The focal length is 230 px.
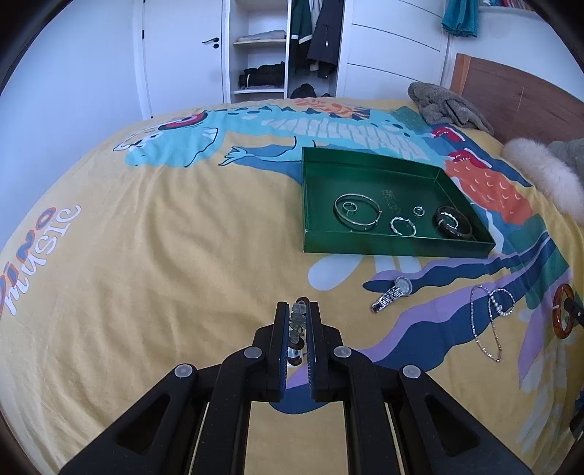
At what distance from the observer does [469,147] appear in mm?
477

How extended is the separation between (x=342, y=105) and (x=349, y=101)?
0.627 ft

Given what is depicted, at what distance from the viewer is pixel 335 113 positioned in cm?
68.4

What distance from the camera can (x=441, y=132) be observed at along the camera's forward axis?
0.568 m

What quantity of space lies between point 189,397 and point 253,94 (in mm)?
1751

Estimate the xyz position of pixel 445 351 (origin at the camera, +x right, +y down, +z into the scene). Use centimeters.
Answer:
(15.4, 10.7, 17.8)

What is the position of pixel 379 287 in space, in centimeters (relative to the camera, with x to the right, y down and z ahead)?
(8.8, 4.1, 22.7)

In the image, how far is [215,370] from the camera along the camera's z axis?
0.222ft

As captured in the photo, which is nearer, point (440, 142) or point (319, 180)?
point (319, 180)

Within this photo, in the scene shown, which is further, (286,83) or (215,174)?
(286,83)

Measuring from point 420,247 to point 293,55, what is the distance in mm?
1488

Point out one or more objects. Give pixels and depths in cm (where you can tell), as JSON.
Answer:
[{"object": "bed", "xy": [146, 256], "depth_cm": 23.6}, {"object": "beaded bracelet", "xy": [296, 322]}, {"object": "green tray", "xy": [364, 247], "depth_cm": 25.1}]

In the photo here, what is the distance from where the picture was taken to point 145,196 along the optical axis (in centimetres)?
31.1

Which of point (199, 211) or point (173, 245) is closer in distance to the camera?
point (173, 245)

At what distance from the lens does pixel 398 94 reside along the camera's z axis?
1135 mm

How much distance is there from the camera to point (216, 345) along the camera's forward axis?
0.182 metres

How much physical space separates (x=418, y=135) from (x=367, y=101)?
52.1cm

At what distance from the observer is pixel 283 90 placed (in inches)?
49.14
